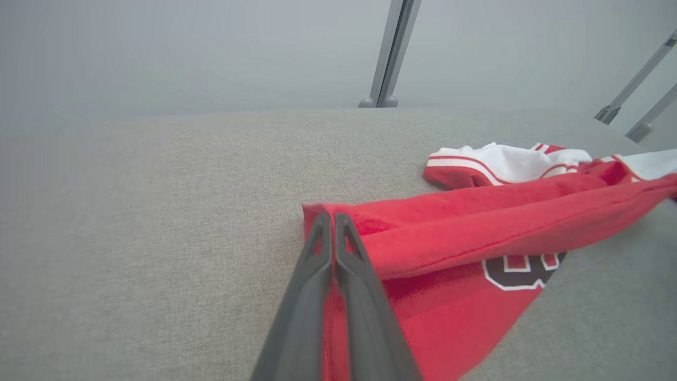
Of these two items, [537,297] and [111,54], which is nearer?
[537,297]

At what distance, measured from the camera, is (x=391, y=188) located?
0.26 metres

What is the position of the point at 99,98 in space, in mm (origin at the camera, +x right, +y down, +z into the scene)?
(-485, -210, 505)

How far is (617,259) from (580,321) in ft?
0.32

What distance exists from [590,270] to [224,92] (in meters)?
0.67

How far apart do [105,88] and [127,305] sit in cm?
55.3

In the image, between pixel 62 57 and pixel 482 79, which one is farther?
pixel 482 79

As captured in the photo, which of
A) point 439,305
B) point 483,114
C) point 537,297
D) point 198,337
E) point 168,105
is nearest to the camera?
point 198,337

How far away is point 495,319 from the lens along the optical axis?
0.597ft

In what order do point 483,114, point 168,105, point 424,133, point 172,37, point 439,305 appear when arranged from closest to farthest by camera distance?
point 439,305 < point 424,133 < point 483,114 < point 172,37 < point 168,105

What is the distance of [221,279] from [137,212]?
0.323 ft

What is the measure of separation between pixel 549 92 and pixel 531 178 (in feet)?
2.86

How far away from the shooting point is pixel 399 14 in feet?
1.85

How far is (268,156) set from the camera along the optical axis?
27.3 cm

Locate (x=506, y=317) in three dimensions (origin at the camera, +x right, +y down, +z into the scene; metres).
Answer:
(0.122, 0.084, 0.185)

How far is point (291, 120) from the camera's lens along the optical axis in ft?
1.14

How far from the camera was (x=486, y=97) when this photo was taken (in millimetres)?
797

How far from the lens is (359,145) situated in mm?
306

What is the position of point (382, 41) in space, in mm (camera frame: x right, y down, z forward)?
(100, -370, 589)

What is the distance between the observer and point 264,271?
0.18 m

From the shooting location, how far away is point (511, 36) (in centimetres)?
66.2

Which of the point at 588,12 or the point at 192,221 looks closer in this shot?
the point at 192,221

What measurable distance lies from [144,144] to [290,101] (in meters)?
0.41
